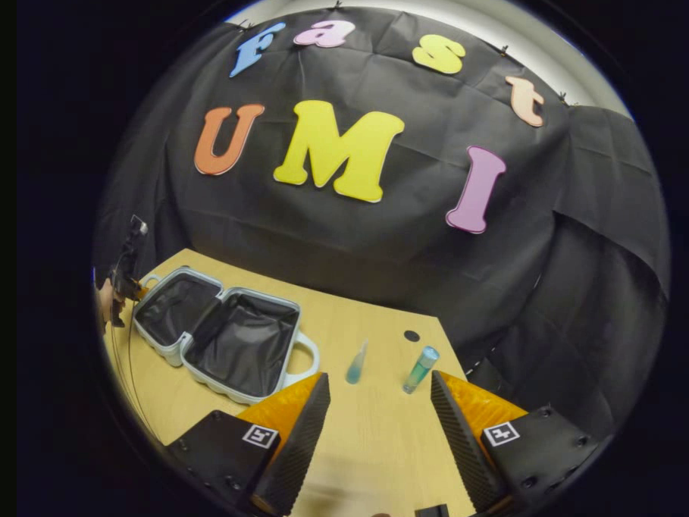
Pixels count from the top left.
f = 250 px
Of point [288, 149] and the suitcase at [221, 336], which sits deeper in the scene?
point [288, 149]

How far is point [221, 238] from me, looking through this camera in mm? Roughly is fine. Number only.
846

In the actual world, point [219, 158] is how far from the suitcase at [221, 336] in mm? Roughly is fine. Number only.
686

